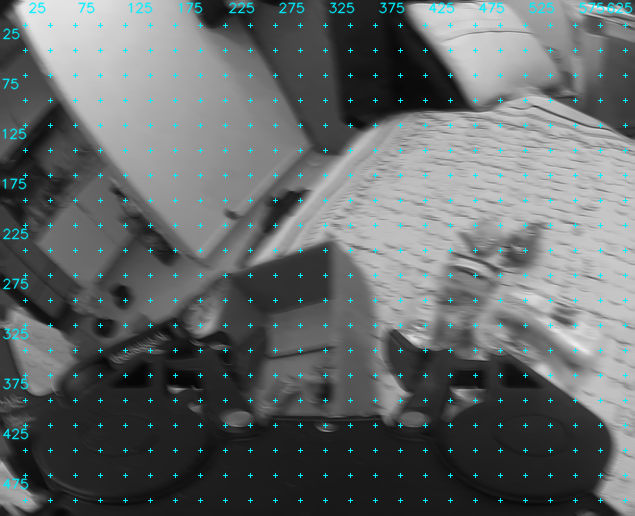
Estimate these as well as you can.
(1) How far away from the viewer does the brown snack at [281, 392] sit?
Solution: ~30 cm
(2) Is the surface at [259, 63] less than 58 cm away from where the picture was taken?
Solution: no
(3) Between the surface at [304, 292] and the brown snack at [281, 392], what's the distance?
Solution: ~13 cm
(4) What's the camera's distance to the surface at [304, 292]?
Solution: ~37 cm
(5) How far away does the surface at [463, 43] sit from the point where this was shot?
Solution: ~43 cm
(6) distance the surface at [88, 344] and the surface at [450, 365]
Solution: ~195 cm
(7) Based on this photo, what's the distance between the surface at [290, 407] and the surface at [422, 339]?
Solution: ~16 cm
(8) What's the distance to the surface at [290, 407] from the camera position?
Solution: ~30 cm
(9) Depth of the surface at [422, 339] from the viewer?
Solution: ~27 cm
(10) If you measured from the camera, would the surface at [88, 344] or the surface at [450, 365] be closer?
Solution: the surface at [450, 365]
